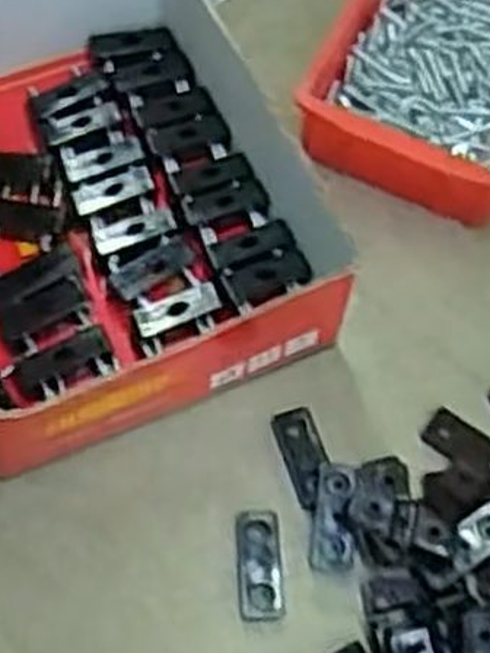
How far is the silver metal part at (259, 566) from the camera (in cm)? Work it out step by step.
Endpoints: (256, 510), (261, 623)
Physical size ≈ 5.5 cm
Size in pixels = √((261 − 256)² + (623 − 510)²) = 113 px
Focal length ≈ 1130 px
Distance from the camera = focal length × physical size / size in pixels = 1130 × 5.5 / 113 = 55.0 cm
